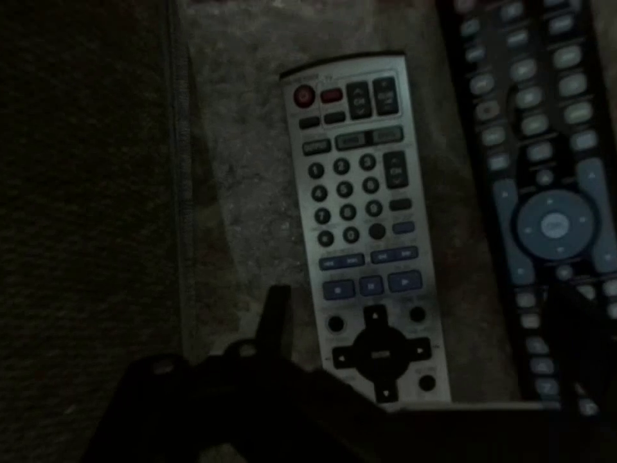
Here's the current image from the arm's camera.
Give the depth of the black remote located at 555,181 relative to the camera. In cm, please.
16.4 cm
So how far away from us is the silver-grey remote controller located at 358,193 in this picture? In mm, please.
179 mm
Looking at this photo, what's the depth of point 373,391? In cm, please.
17.8 cm
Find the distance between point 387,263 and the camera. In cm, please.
17.7 cm
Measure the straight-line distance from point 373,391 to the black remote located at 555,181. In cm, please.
10.2 cm
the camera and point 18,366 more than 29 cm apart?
no
